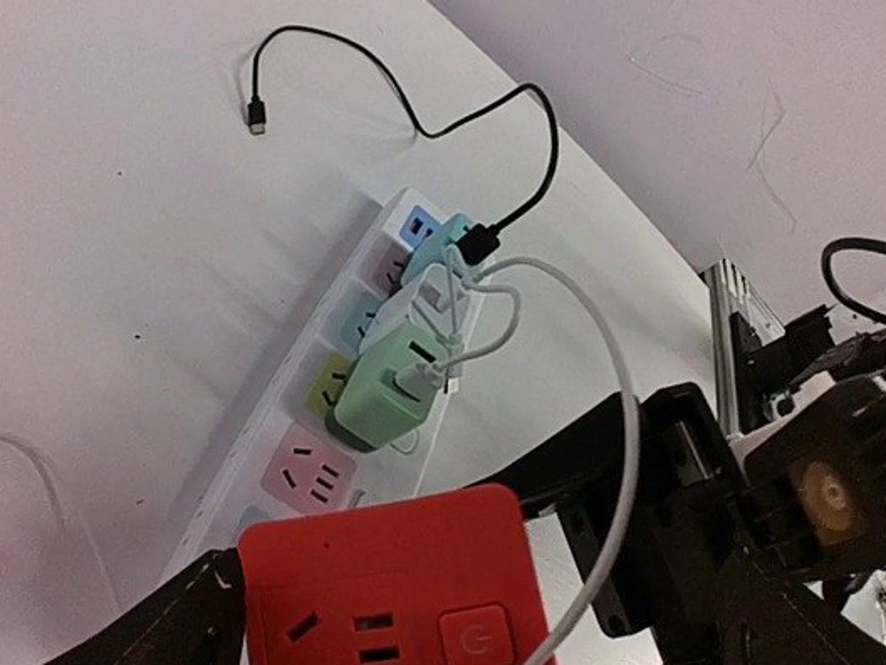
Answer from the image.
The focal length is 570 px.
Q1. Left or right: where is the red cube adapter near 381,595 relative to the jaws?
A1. left

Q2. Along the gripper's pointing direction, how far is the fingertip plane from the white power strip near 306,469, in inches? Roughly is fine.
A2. roughly 4 inches

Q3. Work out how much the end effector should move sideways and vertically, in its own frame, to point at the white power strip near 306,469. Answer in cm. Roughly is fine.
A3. left: 7 centimetres / down: 7 centimetres

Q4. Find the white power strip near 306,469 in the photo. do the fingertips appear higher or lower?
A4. lower

